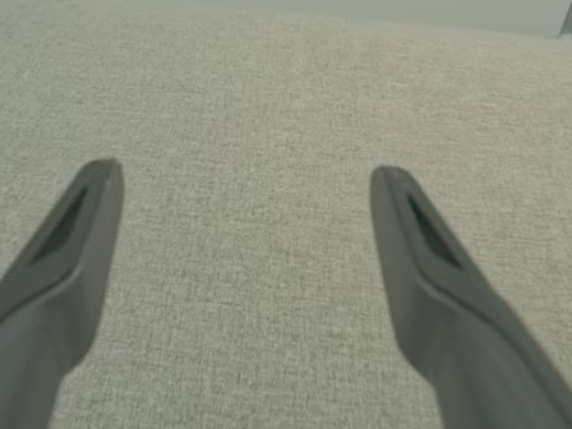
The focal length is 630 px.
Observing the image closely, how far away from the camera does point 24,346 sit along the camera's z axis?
0.234 feet

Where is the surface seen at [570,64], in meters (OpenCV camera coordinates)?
(0.180, -0.096, 0.404)

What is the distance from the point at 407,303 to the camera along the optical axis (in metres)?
0.087

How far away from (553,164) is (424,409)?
0.509ft

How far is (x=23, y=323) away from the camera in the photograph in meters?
0.073

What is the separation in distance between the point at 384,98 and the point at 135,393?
212 millimetres

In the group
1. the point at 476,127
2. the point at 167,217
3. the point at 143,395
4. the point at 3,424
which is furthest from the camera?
the point at 476,127

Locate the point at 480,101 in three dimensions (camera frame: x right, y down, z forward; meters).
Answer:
(0.107, -0.063, 0.351)

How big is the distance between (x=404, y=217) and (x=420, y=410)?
0.137 meters

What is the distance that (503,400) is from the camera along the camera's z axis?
0.071 meters

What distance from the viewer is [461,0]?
2.357 feet

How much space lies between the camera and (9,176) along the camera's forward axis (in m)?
0.273

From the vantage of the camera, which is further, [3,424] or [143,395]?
[143,395]

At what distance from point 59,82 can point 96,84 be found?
0.071 ft

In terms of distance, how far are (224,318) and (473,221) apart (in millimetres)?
117

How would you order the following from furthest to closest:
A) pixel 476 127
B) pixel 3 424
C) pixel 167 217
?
1. pixel 476 127
2. pixel 167 217
3. pixel 3 424

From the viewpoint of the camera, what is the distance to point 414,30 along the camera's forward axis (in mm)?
436

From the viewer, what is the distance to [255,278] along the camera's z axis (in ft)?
0.798

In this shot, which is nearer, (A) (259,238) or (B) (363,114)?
(A) (259,238)

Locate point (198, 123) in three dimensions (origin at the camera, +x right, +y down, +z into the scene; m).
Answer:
(-0.045, -0.047, 0.313)

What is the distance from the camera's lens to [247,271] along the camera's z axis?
245mm

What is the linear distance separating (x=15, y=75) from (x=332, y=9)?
47.3cm
